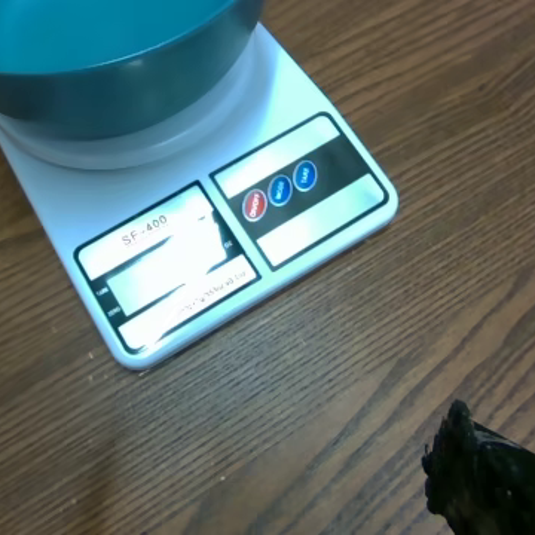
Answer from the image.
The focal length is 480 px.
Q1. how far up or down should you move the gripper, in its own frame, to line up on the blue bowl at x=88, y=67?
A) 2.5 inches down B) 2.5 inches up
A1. B

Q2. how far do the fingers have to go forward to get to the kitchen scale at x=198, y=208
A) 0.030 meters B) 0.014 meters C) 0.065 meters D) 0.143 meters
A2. D

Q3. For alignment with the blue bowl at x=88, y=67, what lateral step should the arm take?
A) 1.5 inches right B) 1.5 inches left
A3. B

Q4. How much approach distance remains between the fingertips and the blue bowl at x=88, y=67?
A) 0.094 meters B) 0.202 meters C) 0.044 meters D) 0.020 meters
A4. A

